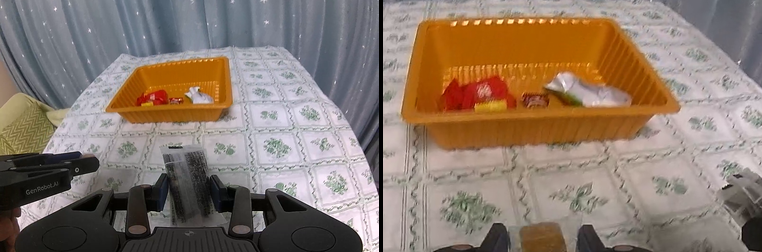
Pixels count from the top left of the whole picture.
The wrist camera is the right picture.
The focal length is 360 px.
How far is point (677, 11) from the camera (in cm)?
92.2
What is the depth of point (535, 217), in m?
0.317
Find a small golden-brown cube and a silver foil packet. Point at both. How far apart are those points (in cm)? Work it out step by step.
Small golden-brown cube: pixel (544, 247), depth ≈ 15.5 cm
Silver foil packet: pixel (587, 89), depth ≈ 41.3 cm
Gap across the image ≈ 12.1 cm
Depth gap = 41.3 − 15.5 = 25.8 cm
Total distance = √(gap across the image² + depth gap²) = √(12.1² + 25.8²) = 28.5 cm
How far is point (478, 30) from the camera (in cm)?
45.5
